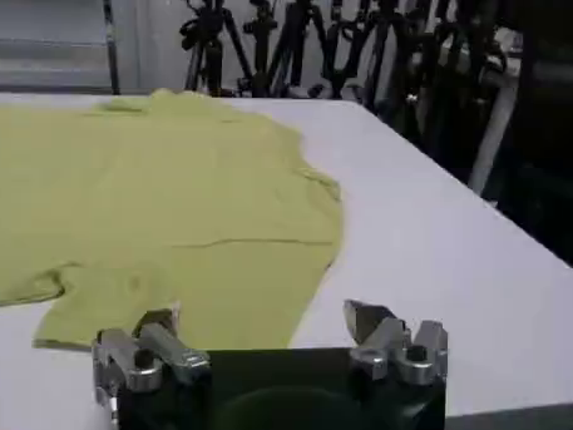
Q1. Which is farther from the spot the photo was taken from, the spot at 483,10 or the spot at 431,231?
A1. spot at 483,10

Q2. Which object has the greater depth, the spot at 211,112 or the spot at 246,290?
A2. spot at 211,112

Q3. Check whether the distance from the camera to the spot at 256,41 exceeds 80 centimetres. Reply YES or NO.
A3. YES

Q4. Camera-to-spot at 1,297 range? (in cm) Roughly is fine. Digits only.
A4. 24

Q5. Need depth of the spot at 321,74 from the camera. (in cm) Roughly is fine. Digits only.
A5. 142

